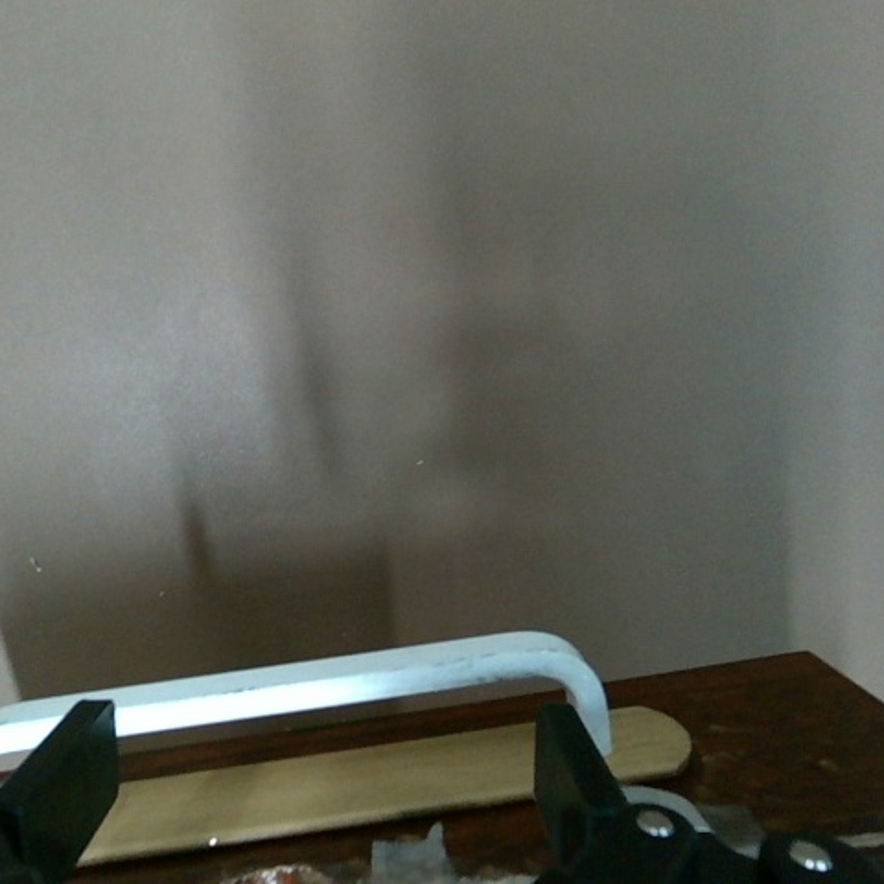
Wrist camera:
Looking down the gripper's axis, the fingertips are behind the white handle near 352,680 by 0.7 centimeters.
